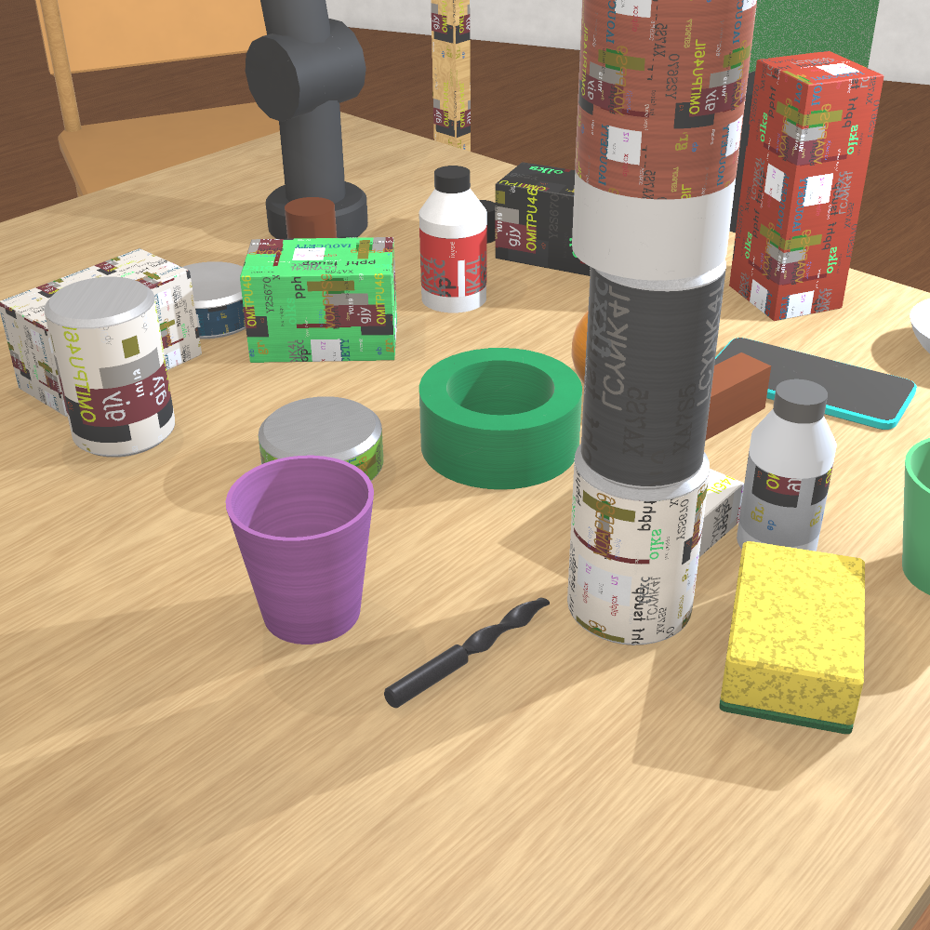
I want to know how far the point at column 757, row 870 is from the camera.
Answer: roughly 22.7 inches
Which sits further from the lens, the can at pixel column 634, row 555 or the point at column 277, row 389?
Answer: the point at column 277, row 389
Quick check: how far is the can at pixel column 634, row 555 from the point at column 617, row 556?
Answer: roughly 0.4 inches
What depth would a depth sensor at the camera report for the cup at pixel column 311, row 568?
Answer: roughly 26.3 inches
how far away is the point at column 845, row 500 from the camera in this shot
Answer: roughly 32.4 inches
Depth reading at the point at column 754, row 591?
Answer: roughly 27.0 inches
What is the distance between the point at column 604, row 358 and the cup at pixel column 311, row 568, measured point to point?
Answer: roughly 7.8 inches
